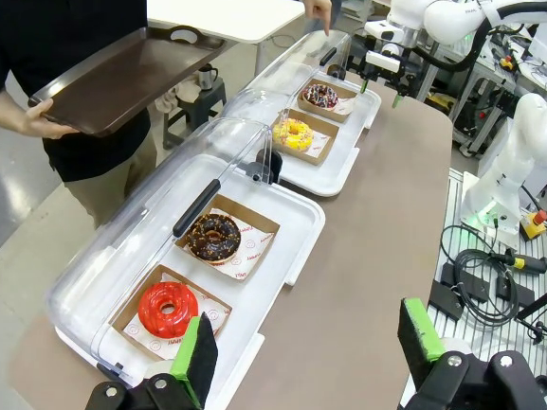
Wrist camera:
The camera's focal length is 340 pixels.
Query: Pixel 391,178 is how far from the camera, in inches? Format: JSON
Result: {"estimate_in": 30.1}
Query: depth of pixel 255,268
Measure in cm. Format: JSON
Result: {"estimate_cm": 57.0}
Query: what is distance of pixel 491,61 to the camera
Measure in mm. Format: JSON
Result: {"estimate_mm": 1909}
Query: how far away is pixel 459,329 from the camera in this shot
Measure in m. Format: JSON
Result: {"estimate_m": 0.711}
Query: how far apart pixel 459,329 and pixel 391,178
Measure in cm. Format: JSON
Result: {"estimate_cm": 40.9}
